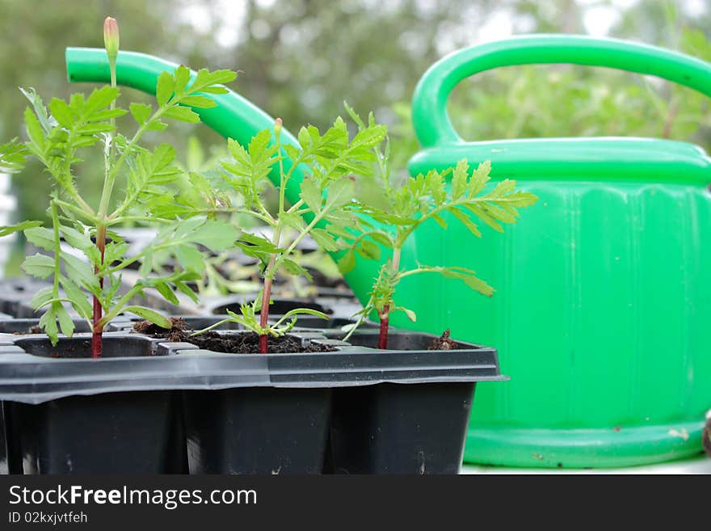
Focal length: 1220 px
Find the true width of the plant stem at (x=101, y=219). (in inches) 0.1 inches
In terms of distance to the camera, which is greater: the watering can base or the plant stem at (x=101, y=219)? the watering can base
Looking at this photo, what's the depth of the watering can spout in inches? 20.9 inches
